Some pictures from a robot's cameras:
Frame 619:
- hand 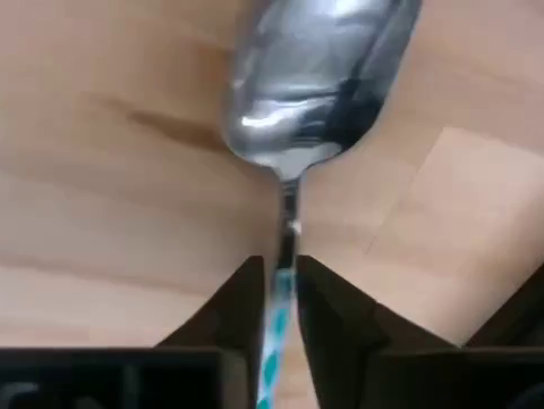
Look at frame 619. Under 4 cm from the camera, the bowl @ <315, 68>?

nope

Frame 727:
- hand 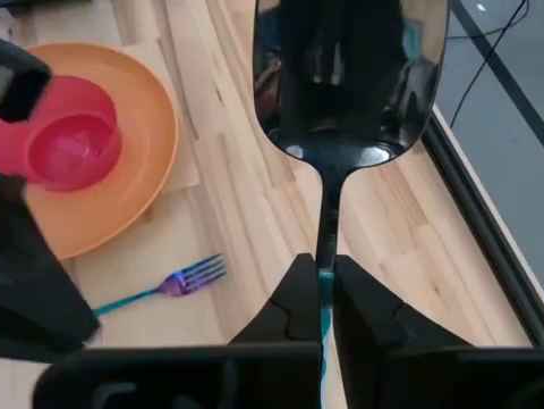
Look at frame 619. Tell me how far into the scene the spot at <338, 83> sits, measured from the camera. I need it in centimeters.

approximately 8.4 cm

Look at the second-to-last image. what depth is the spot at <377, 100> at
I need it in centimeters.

approximately 8.9 cm

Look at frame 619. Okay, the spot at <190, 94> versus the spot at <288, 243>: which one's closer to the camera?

the spot at <190, 94>

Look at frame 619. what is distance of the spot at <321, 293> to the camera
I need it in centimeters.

approximately 8.2 cm

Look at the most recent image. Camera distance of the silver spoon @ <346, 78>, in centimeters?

approximately 9.1 cm

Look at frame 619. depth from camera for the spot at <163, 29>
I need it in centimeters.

approximately 7.8 cm

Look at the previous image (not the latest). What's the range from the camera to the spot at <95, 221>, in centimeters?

approximately 9.9 cm

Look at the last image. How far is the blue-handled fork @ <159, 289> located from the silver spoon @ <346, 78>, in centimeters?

approximately 30.8 cm

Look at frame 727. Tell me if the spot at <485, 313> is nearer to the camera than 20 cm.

nope

